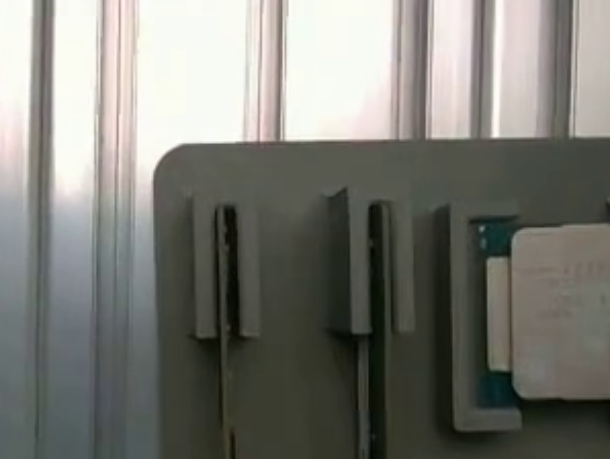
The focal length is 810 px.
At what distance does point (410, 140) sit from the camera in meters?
0.219

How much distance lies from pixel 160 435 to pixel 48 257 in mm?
55

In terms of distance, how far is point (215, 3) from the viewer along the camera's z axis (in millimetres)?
221

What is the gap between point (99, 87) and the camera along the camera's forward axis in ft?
0.704

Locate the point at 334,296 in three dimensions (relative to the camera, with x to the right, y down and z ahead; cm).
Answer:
(0.7, 1.7, 20.4)

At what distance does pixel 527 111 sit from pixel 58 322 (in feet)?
0.453

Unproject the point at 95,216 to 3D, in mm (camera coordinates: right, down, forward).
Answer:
(-56, -4, 210)

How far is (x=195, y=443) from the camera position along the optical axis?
201 mm

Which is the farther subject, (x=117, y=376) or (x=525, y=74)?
(x=525, y=74)

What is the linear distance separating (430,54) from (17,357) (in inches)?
5.41

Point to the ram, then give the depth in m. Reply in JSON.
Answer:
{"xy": [230, 412], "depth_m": 0.200}

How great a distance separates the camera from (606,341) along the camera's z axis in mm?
209

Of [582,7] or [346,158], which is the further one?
[582,7]

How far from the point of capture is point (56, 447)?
0.202 meters

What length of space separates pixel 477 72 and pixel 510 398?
0.289ft

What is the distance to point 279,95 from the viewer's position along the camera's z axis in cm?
22.2

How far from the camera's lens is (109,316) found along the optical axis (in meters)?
0.208
